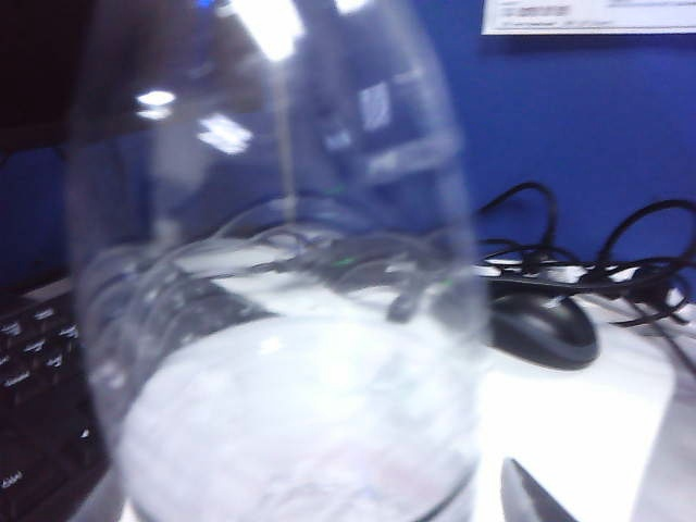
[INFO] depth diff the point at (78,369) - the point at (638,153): -189 mm
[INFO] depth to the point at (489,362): 304 mm
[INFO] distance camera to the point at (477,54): 516 mm
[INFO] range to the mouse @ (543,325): 293 mm
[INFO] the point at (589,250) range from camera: 502 mm
